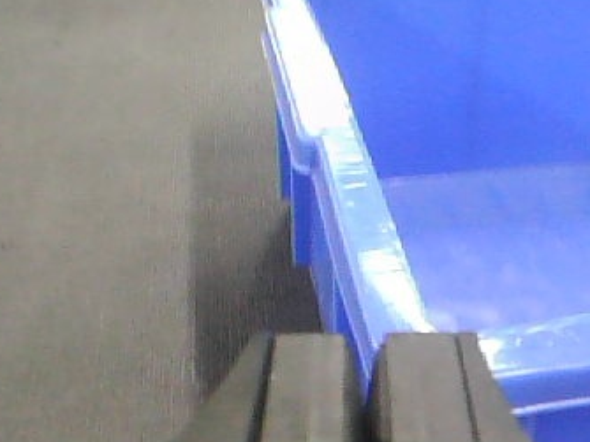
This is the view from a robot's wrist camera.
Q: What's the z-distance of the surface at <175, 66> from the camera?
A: 749 millimetres
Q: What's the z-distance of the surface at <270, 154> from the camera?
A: 631 millimetres
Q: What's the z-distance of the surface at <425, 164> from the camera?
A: 577 millimetres
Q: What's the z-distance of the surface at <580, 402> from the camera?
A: 228 millimetres
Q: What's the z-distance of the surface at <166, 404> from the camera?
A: 444 millimetres
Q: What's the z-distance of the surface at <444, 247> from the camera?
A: 521 millimetres
